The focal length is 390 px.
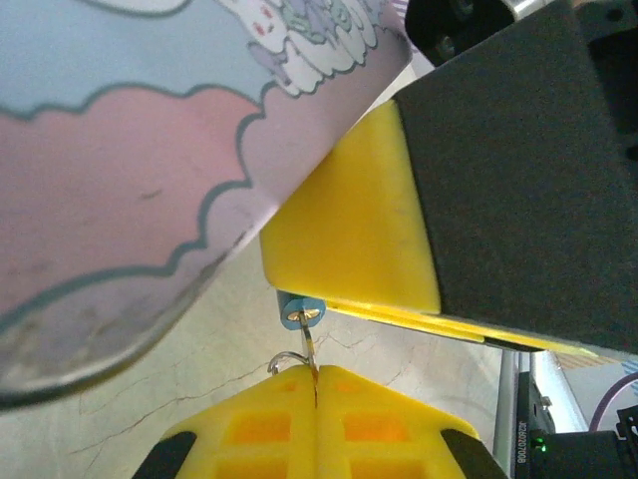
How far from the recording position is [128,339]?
0.04m

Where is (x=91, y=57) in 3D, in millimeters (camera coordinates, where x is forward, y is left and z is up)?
(39, 22, 18)

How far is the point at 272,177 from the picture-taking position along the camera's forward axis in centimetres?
5.4

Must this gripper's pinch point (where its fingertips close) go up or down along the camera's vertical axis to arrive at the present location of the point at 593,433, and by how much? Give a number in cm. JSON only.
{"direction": "down", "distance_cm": 11.6}

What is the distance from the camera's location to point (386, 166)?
6.2 cm

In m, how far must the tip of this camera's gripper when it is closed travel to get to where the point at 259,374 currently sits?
0.05

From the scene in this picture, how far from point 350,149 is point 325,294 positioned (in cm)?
2.6

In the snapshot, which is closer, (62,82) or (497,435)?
(62,82)

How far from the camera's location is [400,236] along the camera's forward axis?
0.06 metres

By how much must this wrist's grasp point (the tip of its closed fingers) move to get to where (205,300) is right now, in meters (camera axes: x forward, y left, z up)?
(0.036, 0.036, 0.015)

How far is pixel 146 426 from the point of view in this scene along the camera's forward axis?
0.10 meters

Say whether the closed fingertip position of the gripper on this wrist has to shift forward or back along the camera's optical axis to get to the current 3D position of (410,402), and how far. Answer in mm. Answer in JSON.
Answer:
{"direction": "back", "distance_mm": 20}

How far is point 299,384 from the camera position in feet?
0.26

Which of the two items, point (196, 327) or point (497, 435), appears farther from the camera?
point (497, 435)

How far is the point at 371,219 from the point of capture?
0.207ft

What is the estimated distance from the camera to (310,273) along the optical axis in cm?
7.2

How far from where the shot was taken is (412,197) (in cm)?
6.0

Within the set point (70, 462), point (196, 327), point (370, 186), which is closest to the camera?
point (370, 186)

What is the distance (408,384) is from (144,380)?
0.15 meters

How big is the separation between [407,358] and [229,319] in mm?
128

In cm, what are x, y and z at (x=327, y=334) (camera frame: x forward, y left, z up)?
(17.3, -0.6, -4.2)

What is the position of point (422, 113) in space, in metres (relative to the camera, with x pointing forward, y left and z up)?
(0.062, -0.017, 0.020)

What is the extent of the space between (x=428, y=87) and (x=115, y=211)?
50 millimetres

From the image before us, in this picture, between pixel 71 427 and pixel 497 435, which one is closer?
pixel 71 427

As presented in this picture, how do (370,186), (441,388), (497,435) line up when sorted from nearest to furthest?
(370,186)
(441,388)
(497,435)

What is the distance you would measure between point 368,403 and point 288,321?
36 mm
